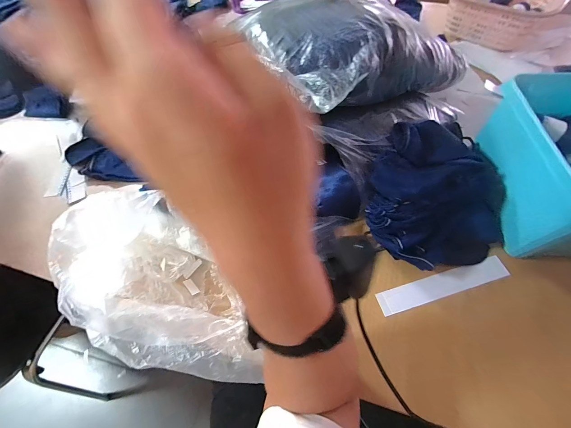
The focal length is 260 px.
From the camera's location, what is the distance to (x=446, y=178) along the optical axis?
38.1 centimetres

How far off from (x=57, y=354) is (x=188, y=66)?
4.023 feet

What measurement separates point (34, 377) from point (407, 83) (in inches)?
43.39

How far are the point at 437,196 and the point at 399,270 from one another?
130mm

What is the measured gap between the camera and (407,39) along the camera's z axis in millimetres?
413

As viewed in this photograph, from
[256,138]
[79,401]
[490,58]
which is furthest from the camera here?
[79,401]

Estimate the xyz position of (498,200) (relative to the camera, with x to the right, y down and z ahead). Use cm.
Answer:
(34.7, -2.2, 42.3)

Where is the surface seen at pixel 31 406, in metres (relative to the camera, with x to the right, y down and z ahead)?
(-0.905, 0.685, 0.926)

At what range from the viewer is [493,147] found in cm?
43.6

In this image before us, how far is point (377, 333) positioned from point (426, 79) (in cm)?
43.7

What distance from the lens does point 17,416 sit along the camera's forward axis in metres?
0.90

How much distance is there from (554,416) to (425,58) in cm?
53.1

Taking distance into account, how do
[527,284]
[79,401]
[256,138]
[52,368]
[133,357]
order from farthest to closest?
[79,401] → [52,368] → [527,284] → [133,357] → [256,138]

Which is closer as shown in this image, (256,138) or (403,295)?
(256,138)

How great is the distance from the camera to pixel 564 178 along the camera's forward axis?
12.15 inches

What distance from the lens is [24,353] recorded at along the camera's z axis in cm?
72.2

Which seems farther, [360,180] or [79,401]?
[79,401]

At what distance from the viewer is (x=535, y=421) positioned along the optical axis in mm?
322

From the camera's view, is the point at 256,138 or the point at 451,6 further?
the point at 451,6

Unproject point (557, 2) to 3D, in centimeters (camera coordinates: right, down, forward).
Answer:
(67.6, -52.6, 64.5)

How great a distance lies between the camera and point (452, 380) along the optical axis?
0.35m

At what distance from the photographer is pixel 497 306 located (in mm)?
392

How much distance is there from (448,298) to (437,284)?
0.088ft
